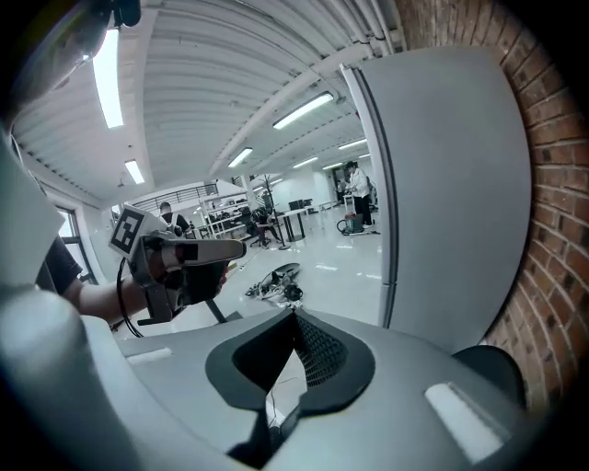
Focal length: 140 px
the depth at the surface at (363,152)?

Looks like 4.084 m.

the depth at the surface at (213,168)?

Looks like 3.392 m.

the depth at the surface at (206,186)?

Looks like 3.746 m.

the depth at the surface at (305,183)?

Looks like 4.347 m.

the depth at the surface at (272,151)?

Looks like 3.648 m.

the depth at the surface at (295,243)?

Looks like 3.323 m.

